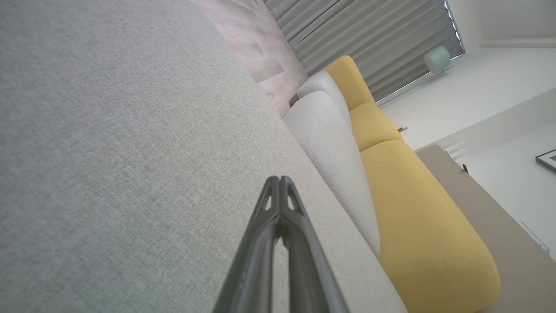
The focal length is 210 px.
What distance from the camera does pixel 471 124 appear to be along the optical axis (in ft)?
5.289

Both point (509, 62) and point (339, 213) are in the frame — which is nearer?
point (339, 213)

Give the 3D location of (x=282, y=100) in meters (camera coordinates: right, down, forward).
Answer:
(0.034, -0.527, 1.698)

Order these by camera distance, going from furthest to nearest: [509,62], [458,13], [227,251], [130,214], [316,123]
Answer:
[458,13]
[509,62]
[316,123]
[227,251]
[130,214]

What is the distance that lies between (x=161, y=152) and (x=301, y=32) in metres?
3.633

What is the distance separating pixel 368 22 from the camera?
2930 millimetres

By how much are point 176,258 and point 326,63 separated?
3.649 metres

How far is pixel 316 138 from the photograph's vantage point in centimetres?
70.3

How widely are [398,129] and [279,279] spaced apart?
2460 mm

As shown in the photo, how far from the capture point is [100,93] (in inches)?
5.59

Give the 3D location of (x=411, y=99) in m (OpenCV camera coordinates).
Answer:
(1.694, -0.842, 2.651)

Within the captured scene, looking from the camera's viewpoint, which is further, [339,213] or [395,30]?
[395,30]

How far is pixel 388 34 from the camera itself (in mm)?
2945

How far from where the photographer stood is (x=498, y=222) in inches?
37.69

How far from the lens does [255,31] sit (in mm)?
1958

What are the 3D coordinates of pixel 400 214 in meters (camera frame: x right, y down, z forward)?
(0.551, 0.221, 0.943)

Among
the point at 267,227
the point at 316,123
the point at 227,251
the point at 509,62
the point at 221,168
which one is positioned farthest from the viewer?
the point at 509,62

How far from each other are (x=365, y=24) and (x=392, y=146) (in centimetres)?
242.1

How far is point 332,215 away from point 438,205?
785mm

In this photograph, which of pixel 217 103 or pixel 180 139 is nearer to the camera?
pixel 180 139

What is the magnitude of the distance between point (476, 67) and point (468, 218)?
7.611 feet

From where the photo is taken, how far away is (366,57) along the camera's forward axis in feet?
10.277

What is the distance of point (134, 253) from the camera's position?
0.394ft
